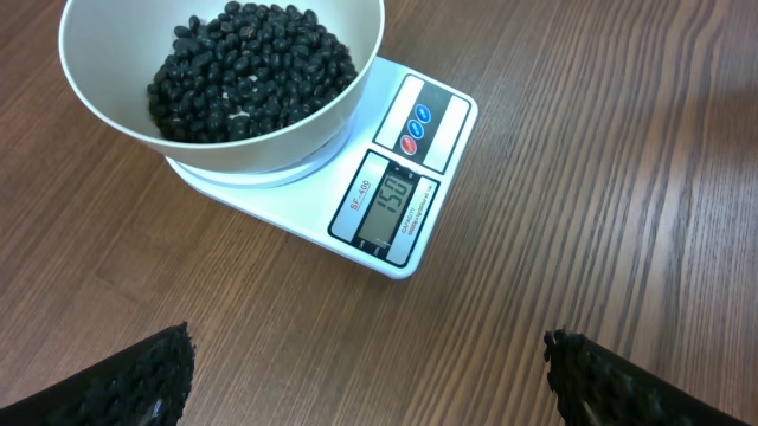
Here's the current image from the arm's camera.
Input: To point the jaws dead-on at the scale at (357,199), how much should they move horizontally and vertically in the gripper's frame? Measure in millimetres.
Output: 15 millimetres to the left; 32 millimetres down
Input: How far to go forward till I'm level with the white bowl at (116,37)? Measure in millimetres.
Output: 179 millimetres
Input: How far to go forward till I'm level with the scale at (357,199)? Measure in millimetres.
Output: 164 millimetres
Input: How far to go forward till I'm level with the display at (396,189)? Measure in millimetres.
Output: 173 millimetres
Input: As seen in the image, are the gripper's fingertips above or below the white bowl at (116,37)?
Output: Below
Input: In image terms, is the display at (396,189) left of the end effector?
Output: Nope
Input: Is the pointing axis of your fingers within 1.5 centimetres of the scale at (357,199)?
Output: Nope
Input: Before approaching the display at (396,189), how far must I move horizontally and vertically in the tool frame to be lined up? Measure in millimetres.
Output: 11 millimetres to the right; 29 millimetres down
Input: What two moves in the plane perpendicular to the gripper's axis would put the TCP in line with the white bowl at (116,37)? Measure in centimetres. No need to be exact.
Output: 16 centimetres to the left; 7 centimetres up
